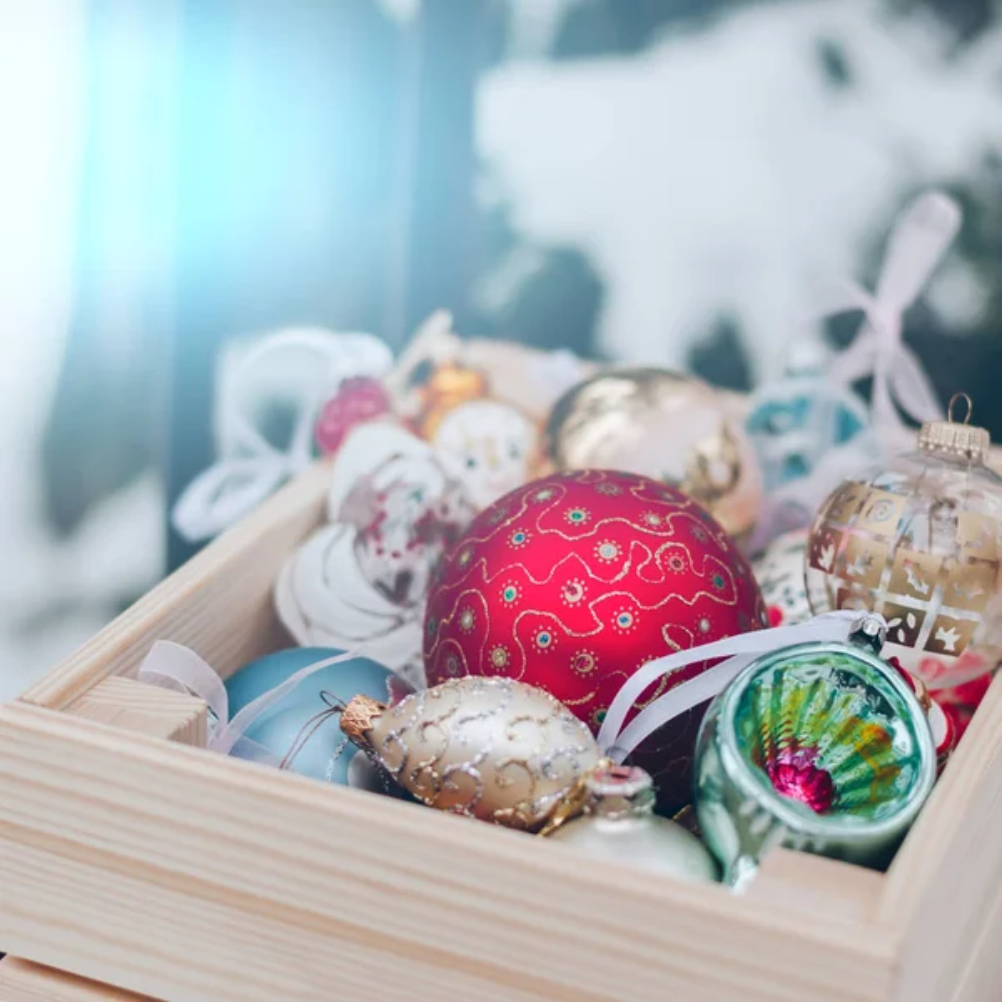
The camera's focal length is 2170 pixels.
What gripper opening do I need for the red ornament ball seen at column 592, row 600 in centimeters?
Probably around 7.7 centimeters.
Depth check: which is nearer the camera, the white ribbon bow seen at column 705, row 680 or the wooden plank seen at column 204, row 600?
Pretty sure it's the white ribbon bow.
